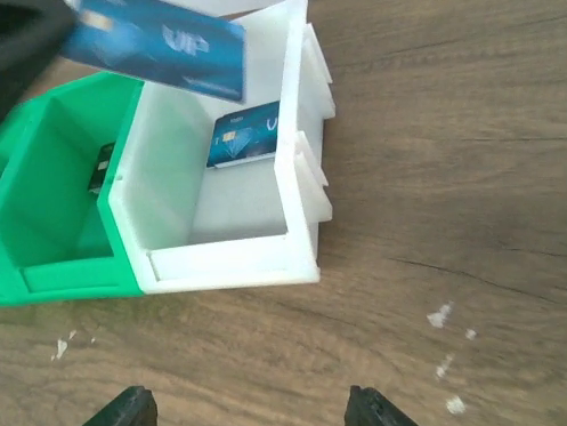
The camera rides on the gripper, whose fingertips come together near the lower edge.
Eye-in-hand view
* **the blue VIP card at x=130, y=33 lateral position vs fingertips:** 6 cm left
